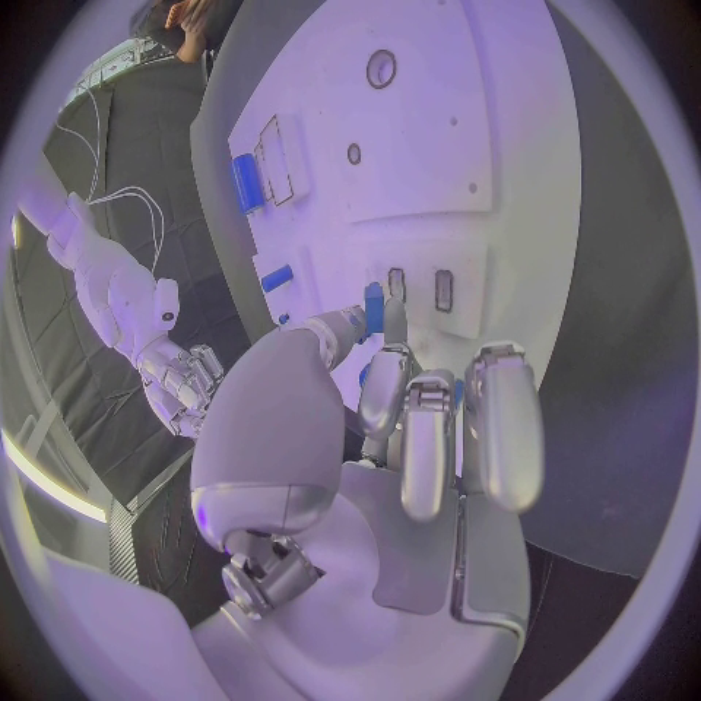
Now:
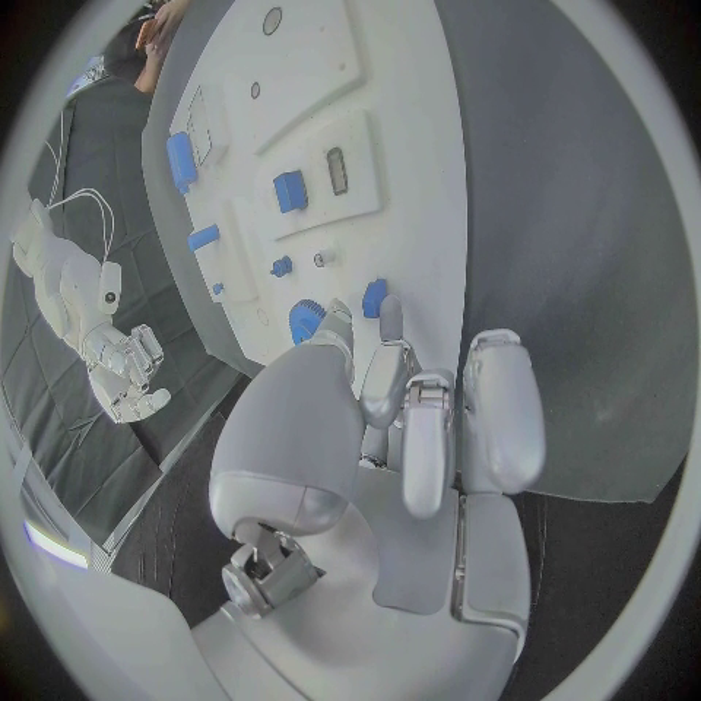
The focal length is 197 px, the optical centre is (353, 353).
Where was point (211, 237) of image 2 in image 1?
[283, 278]
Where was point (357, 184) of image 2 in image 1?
[461, 309]
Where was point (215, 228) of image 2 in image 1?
[288, 269]
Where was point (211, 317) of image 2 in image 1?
[264, 326]
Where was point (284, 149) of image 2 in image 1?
[383, 234]
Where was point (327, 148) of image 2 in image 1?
[438, 266]
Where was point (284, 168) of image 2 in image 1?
[383, 256]
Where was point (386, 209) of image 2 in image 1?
[479, 336]
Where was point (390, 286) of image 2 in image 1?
[466, 389]
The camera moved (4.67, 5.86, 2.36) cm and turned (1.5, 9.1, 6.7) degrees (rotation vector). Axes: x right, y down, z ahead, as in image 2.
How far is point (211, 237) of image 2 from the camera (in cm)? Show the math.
Match in image 1: (283, 278)
Lens distortion: too large to triangulate
Estimated depth ≈ 18.5 cm
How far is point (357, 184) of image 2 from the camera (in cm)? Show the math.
Match in image 1: (461, 309)
Lens distortion: too large to triangulate
Estimated depth ≈ 10.6 cm
